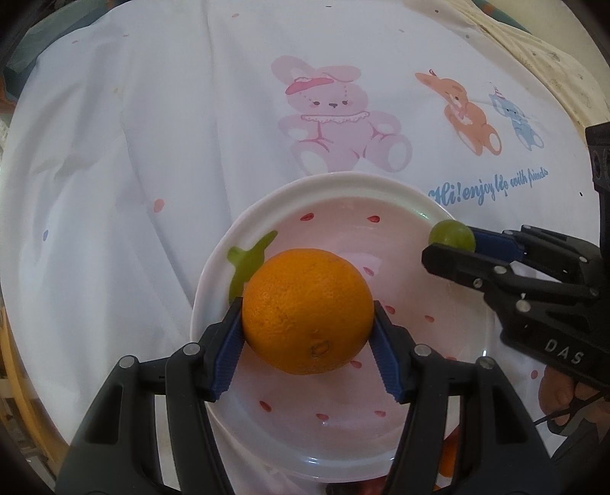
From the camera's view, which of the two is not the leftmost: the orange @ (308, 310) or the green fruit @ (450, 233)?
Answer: the green fruit
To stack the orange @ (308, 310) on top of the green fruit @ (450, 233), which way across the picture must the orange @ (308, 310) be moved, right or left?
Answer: right
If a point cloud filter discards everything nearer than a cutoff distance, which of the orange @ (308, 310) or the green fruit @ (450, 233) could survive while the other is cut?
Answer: the green fruit
